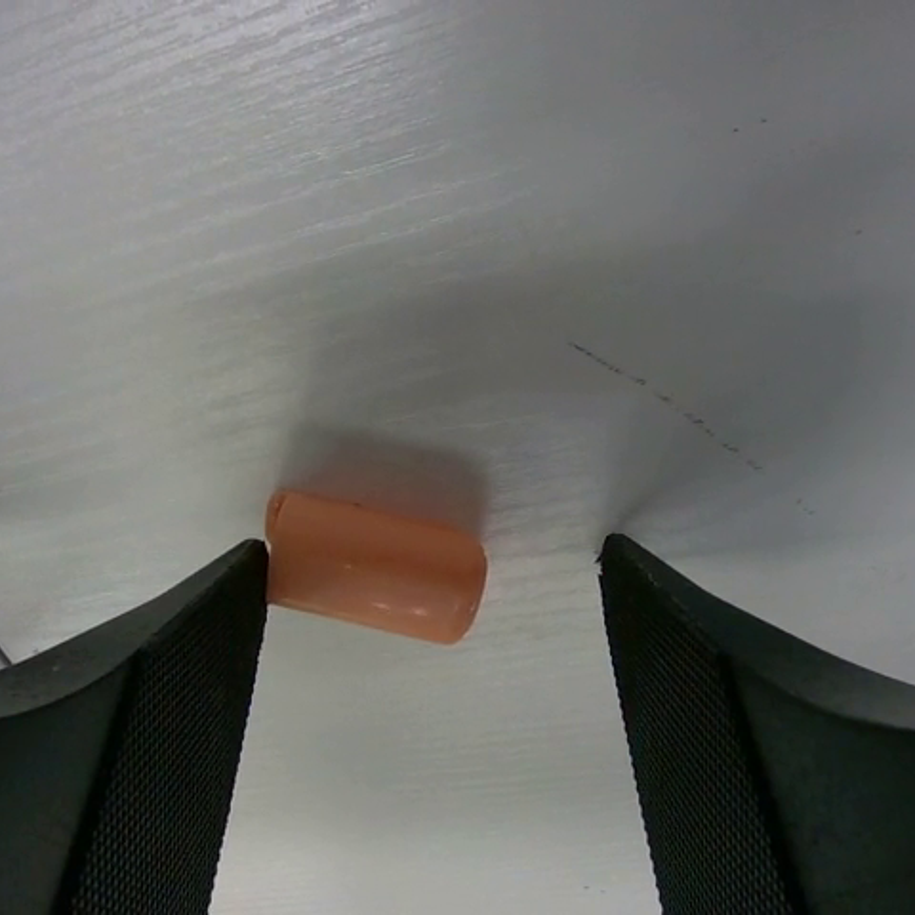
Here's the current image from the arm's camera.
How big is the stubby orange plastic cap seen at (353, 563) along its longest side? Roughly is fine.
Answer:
Roughly 0.04 m
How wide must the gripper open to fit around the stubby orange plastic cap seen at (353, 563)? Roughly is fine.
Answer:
Roughly 0.02 m
